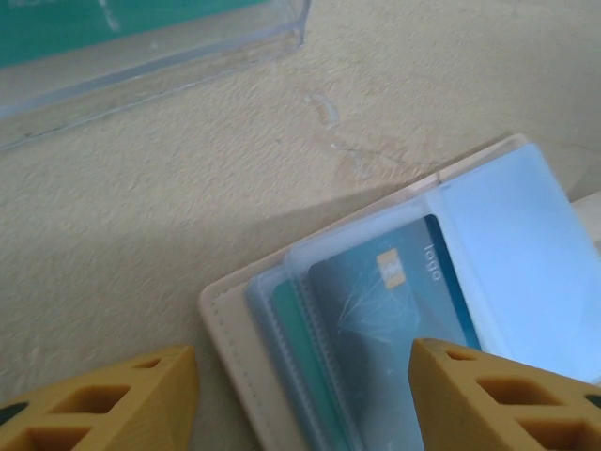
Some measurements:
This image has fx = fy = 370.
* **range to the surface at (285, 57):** 13 cm.
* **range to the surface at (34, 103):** 9 cm.
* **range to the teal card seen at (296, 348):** 10 cm.
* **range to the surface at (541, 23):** 20 cm.
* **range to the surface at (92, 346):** 9 cm.
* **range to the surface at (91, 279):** 9 cm.
